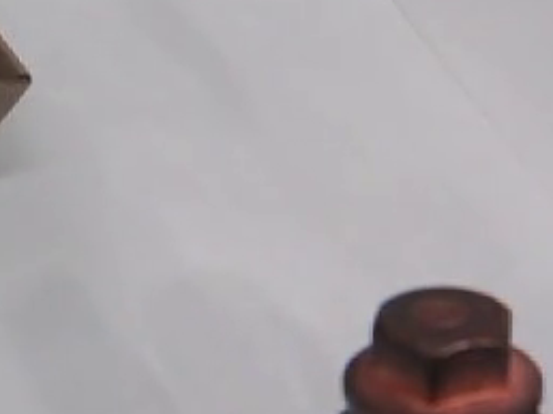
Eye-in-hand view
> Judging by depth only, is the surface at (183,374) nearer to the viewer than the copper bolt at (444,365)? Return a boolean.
false
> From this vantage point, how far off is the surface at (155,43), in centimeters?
I'd estimate 52.9 cm.
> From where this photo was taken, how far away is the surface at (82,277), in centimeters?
It's 39.7 cm away.
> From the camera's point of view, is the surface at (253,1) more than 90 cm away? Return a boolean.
false
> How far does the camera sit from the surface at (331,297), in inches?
19.2 in or so.
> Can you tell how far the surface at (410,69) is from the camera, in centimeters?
71.8 cm or so.
